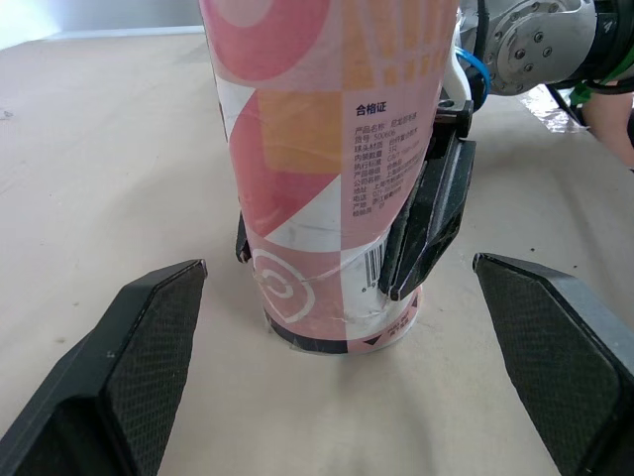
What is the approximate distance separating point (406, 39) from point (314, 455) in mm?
108

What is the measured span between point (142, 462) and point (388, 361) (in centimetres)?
8.5

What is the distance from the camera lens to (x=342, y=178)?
97 mm

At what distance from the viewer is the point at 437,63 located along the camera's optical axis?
0.09 meters

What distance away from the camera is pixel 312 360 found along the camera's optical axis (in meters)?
0.13

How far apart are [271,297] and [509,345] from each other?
0.235ft

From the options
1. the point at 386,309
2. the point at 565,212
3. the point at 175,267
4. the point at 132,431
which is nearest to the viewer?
the point at 132,431

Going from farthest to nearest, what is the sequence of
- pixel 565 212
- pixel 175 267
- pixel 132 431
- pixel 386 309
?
pixel 565 212, pixel 386 309, pixel 175 267, pixel 132 431

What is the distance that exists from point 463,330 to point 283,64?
0.350 feet

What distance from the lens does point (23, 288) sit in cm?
16.7

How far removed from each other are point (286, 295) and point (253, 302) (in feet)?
0.12

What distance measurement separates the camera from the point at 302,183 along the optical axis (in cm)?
9.7

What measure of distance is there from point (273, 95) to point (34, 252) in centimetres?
16.7

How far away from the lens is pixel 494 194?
0.20 metres

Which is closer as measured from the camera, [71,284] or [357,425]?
[357,425]

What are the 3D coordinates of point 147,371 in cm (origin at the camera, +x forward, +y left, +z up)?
(6.7, 3.0, -2.3)

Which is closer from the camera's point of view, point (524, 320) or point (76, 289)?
point (524, 320)

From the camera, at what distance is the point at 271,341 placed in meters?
0.14

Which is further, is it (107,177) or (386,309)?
(107,177)

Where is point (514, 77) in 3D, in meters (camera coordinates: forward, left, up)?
(0.235, -0.121, 0.097)

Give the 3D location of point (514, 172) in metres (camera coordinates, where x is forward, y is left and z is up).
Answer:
(0.222, -0.113, 0.037)

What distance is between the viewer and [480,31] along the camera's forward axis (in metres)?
0.21

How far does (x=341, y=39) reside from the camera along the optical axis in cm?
7.6
